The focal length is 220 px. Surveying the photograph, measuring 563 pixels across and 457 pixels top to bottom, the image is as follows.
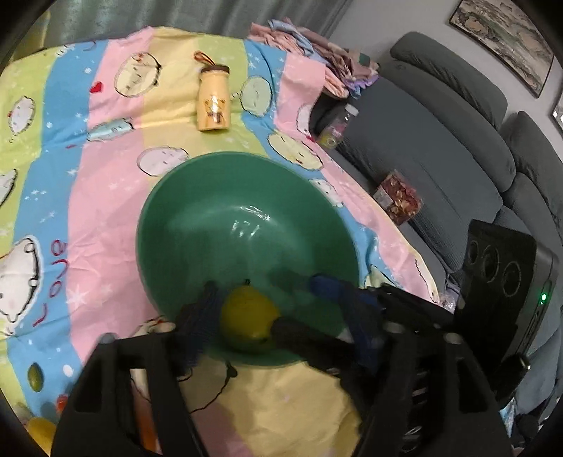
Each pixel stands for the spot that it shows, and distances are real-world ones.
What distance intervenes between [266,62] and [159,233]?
0.52m

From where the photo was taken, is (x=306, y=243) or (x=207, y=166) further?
(x=306, y=243)

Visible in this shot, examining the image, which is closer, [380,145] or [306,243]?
[306,243]

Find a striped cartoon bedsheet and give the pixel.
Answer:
[88, 196]

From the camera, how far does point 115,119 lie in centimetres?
28.7

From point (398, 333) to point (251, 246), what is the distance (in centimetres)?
21.0

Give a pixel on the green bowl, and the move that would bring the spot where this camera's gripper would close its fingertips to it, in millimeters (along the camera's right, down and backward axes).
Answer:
(225, 196), offset (-69, -75, -121)

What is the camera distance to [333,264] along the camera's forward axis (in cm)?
23.2

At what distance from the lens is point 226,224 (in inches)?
10.13

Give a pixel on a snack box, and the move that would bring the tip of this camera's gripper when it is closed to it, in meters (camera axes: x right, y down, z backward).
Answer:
(397, 202), offset (0.304, -0.107, -0.378)

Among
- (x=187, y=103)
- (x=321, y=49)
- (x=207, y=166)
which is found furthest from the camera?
(x=321, y=49)

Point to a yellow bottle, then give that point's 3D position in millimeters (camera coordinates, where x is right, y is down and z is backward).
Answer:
(213, 100), at (-134, -249, -346)

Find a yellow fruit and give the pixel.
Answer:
(38, 432)

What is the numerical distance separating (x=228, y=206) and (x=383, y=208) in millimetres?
444

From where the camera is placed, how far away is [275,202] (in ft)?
0.89

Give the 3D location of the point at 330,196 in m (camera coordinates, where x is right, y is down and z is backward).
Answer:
(0.101, -0.069, -0.438)

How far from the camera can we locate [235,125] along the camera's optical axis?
0.45 metres

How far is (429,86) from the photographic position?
0.54 metres

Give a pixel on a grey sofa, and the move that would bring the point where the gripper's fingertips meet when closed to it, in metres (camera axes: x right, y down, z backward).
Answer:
(439, 148), offset (0.504, -0.297, -0.390)

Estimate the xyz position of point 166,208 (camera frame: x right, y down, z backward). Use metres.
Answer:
(-0.109, -0.020, -0.182)

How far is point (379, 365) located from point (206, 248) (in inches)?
8.06

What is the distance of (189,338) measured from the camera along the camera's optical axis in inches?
2.78

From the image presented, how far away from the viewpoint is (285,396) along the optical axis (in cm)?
16.3
